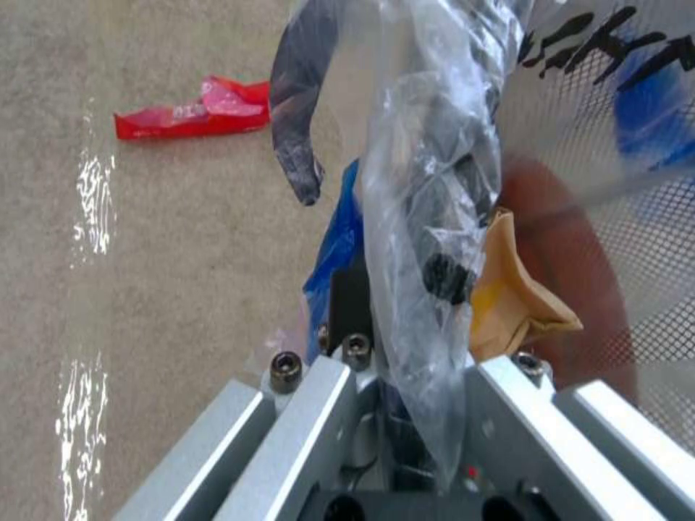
Can you measure the red wrapper at (200,115) to the point at (156,254)?
A. 31.3 centimetres
B. 16.0 centimetres
C. 4.2 centimetres
D. 8.2 centimetres
Answer: B.
What is the depth value of the red wrapper at (200,115)?
A. 48.9 centimetres
B. 90.9 centimetres
Answer: A.
Tell me the distance between the point at (197,163) and the point at (238,367).
A. 13.4 centimetres
B. 21.9 centimetres
Answer: B.
Find the difference in distance from the camera, the point at (197,163) versus the point at (19,355).
A. 13.0 centimetres
B. 3.6 centimetres
C. 1.9 centimetres
D. 6.9 centimetres
Answer: A.
Judging from the image, how far is the point at (107,38) from the point at (284,309)?
A. 19.7 centimetres
B. 39.5 centimetres
Answer: B.
